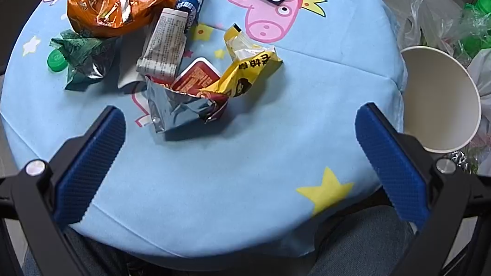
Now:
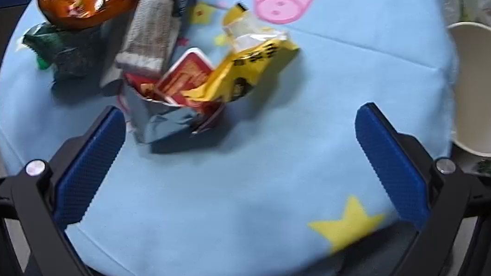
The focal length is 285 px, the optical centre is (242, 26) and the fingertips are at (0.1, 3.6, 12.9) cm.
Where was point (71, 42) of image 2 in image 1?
[95, 48]
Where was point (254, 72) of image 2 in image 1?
[253, 74]
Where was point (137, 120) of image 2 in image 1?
[159, 111]
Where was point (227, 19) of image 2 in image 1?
[227, 37]
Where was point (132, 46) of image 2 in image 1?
[151, 54]
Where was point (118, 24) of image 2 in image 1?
[131, 37]
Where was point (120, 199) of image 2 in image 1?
[139, 180]
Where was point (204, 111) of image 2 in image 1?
[216, 103]
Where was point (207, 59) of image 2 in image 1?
[212, 66]
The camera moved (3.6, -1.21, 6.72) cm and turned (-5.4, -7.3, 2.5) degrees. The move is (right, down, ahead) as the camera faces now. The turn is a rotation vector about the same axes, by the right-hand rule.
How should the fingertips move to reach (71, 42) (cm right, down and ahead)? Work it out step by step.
Match in image 1: (95, 48)
Lens distortion: too large to triangulate
Depth by eye ~ 21.7 cm
Right of the camera ~ -15.0 cm
Down from the camera ~ 1.4 cm
From the fingertips = (right, down, depth) - fingertips = (-15.0, 1.4, 21.7) - (0.1, 3.6, 12.9) = (-15.1, -2.2, 8.8) cm
Between the fingers? no
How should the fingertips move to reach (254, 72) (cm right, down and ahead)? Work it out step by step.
Match in image 1: (253, 74)
Lens distortion: small
Without the rotation = (253, 74) rotated by (5.4, 7.3, -2.5) degrees = (291, 46)
Parallax in x = 291 - 254 = 37 px
Pixels from centre = 291 - 242 = 49 px
Depth = (focal length * move right - pixels from centre * move ahead) / parallax = (285 * 3.6 - 49 * 6.72) / 37 = (1026 - 329.28) / 37 = 696.72 / 37 = 18.8 cm
Right of the camera = (x - centre x) * depth / focal length = (254 - 242) * 18.8 / 285 = 0.8 cm
Down from the camera = (y - centre y) * depth / focal length = (72 - 26) * 18.8 / 285 = 3.0 cm
From the fingertips = (right, down, depth) - fingertips = (0.8, 3.0, 18.8) - (0.1, 3.6, 12.9) = (0.7, -0.6, 5.9) cm
Between the fingers? no
